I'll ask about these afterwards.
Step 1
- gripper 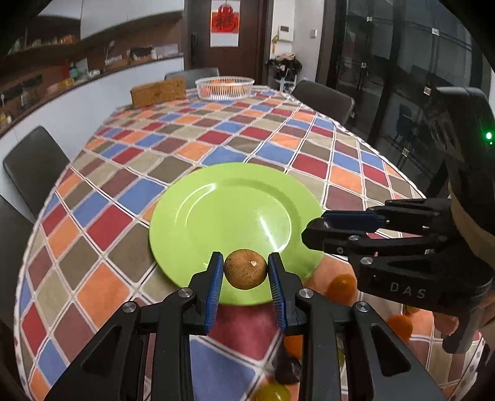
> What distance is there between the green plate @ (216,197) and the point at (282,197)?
93 millimeters
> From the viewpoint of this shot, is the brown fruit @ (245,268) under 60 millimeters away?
no
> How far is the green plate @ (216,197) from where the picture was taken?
269 millimeters
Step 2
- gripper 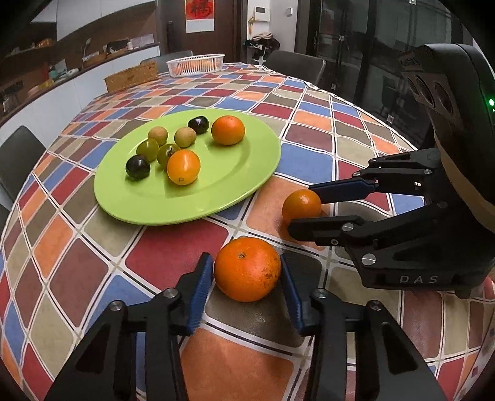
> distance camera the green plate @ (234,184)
162 millimeters
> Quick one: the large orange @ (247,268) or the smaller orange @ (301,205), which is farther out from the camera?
the smaller orange
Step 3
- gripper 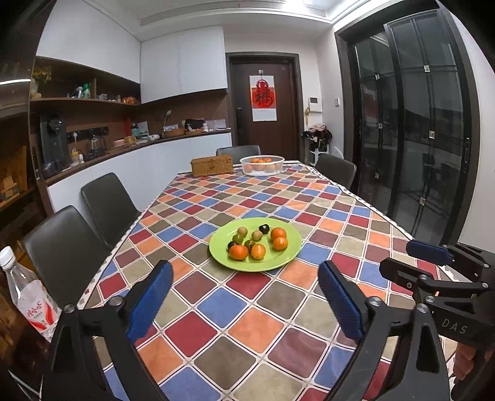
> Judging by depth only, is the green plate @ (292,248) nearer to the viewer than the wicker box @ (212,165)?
yes
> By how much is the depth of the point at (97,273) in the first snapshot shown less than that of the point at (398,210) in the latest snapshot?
1094 millimeters
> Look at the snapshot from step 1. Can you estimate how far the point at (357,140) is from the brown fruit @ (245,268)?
561 millimeters
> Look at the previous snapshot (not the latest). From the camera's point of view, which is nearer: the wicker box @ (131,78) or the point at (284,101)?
the point at (284,101)
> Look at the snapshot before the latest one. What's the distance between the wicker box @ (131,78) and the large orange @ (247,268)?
928 millimeters
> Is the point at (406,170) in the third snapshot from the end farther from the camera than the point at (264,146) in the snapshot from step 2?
yes
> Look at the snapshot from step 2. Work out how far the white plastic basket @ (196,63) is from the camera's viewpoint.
603 millimeters
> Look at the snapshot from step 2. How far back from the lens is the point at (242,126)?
210 millimeters
